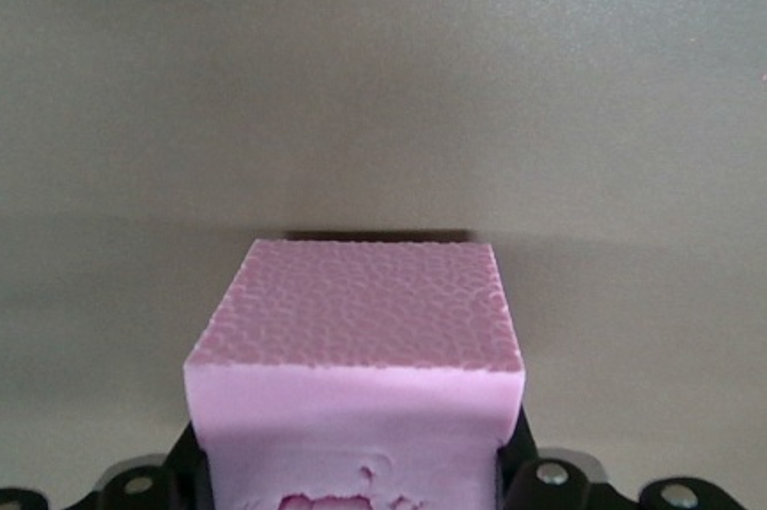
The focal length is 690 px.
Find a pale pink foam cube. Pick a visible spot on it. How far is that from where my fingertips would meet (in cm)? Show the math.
Where the fingertips would meet: pixel (363, 411), depth ≈ 16.4 cm
Pale pink foam cube: pixel (355, 372), depth ≈ 11.7 cm
Forward = object depth - fingertip depth = 11.7 - 16.4 = -4.7 cm
Right of the fingertips ≈ 0.2 cm
Down from the fingertips ≈ -2.4 cm
Straight-line distance = sqrt(forward^2 + right^2 + down^2) = sqrt((-4.7)^2 + 0.2^2 + (-2.4)^2) = 5.3 cm
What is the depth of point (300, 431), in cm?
12.0
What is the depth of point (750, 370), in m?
0.200
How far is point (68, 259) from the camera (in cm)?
18.1
